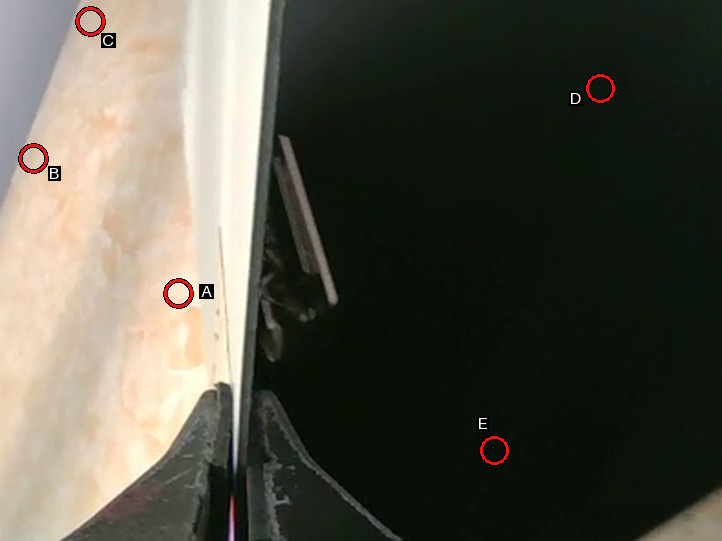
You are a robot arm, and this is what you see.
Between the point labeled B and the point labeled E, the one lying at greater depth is the point labeled B.
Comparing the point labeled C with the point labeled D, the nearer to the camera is the point labeled D.
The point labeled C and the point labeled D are 434 mm apart.
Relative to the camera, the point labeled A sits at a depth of 364 mm.
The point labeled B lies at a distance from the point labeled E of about 456 mm.
